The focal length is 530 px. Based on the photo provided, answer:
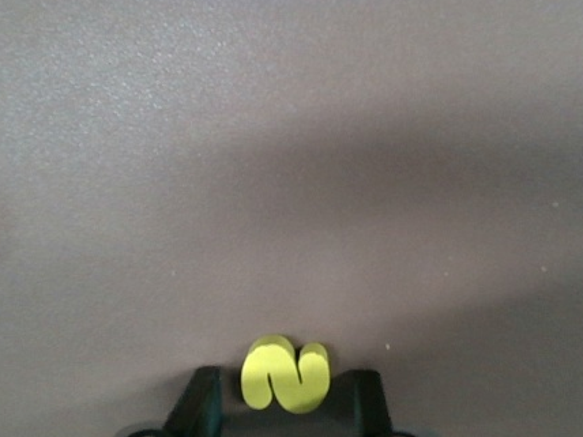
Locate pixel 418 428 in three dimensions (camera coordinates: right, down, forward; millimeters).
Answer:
(38, 63, 157)

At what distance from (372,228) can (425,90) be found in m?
0.040

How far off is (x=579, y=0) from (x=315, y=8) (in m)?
0.070

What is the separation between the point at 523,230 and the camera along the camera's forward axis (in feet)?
0.473

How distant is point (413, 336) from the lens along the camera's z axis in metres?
0.152

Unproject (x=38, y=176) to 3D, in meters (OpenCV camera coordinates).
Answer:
(-0.071, -0.012, 0.151)

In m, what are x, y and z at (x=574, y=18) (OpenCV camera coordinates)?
(0.075, -0.053, 0.133)

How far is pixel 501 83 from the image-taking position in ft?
0.451

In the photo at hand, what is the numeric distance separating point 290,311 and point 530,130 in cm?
8.4

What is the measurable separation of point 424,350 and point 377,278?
26 millimetres

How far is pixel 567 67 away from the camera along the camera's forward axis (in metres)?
0.135

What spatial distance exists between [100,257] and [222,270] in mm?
35

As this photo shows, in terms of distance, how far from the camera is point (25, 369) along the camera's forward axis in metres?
0.162

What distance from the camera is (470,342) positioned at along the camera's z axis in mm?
151

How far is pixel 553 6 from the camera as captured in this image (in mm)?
133

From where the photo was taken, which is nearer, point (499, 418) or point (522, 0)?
point (522, 0)

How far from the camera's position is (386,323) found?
5.99 inches

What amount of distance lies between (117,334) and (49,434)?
1.59 inches

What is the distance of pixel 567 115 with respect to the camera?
0.452 ft
